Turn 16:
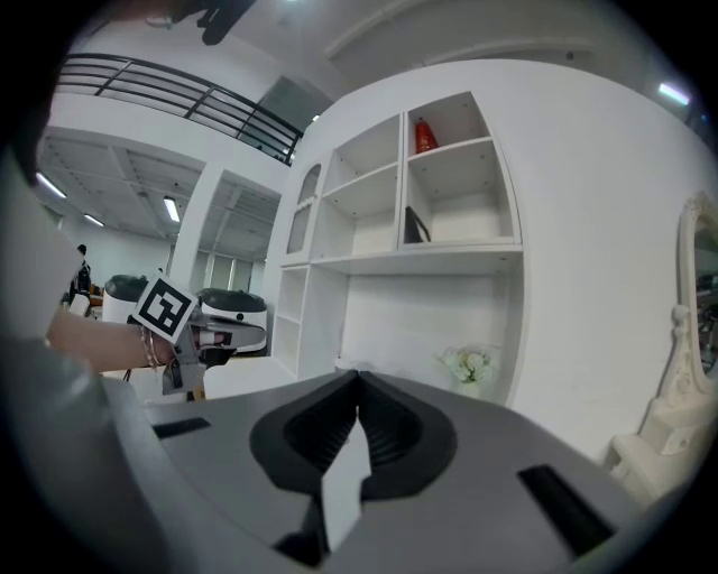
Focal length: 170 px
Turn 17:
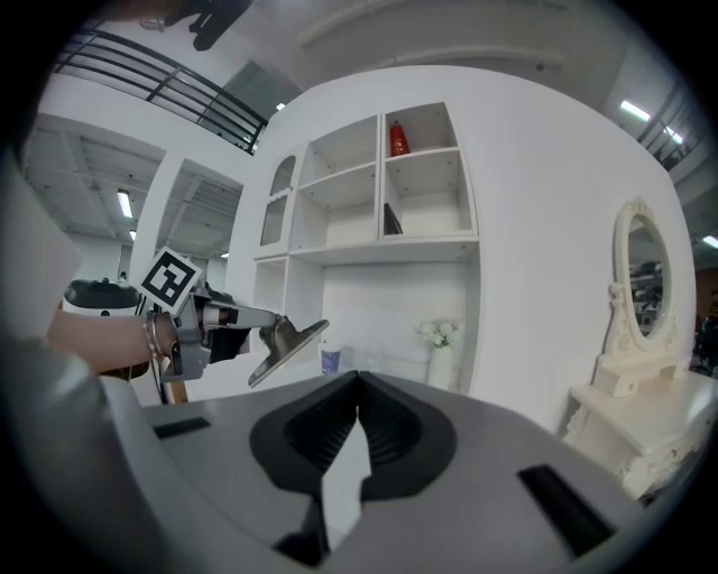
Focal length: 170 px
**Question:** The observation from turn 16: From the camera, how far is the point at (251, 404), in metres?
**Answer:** 0.061

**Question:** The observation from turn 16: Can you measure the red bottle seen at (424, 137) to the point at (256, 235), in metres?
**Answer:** 4.438

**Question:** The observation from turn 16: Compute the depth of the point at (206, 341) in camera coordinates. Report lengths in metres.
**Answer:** 0.177

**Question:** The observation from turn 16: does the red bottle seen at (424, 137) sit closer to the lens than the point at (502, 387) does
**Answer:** No.

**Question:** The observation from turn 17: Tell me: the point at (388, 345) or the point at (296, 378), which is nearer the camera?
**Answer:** point at (296, 378)

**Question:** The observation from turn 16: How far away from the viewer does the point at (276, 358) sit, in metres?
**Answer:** 0.817

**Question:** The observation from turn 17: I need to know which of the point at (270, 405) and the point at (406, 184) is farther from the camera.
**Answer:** point at (406, 184)

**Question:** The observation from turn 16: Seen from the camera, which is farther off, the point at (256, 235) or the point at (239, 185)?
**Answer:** point at (256, 235)

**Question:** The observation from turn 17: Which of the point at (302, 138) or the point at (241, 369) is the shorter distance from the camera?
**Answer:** point at (241, 369)

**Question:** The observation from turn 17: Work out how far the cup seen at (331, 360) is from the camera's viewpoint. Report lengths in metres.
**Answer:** 0.636

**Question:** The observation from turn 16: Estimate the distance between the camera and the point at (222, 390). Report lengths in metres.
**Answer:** 0.433

